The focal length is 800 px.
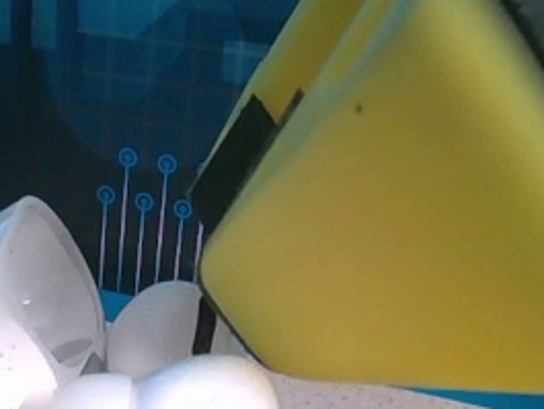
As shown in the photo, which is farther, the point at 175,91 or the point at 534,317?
the point at 175,91

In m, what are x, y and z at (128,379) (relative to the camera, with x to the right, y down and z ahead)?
(-0.013, 0.016, 0.072)

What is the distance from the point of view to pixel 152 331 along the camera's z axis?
0.096 m

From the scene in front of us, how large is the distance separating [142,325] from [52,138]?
25.58 inches

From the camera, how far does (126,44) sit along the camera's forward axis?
67.7cm

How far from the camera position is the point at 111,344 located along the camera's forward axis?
0.097 meters

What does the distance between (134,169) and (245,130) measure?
0.590 meters

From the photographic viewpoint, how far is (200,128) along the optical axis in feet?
2.267

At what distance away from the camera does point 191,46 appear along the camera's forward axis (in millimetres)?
669

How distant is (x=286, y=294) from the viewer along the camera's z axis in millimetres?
73

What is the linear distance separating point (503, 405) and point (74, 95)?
0.454 metres

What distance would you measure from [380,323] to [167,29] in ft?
2.050

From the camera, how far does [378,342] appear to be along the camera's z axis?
0.234 feet

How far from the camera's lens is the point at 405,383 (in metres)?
0.073

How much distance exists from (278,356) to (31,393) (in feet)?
0.079

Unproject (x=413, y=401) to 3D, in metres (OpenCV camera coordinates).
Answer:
(0.110, 0.156, 0.643)

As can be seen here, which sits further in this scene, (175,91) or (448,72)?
(175,91)

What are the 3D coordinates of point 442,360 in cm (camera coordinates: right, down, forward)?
(1.4, 1.3, 6.9)

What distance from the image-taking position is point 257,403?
72 mm
